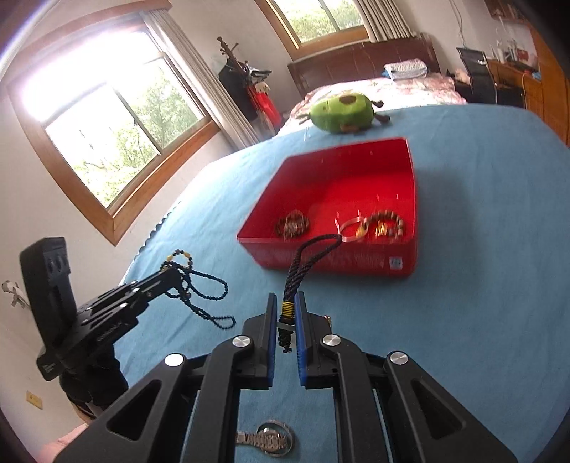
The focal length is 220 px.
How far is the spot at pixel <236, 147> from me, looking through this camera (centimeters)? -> The spot at pixel <236, 147> sits about 201.4 centimeters away.
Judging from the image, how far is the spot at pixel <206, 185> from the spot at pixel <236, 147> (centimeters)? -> Roughly 143.1 centimeters.
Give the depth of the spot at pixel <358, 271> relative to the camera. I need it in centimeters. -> I'd estimate 26.2 centimeters.
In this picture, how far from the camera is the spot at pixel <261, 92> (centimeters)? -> 199.1 centimeters from the camera.
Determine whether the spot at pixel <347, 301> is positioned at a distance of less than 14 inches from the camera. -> yep
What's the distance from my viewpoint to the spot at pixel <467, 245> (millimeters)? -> Approximately 207 millimeters.
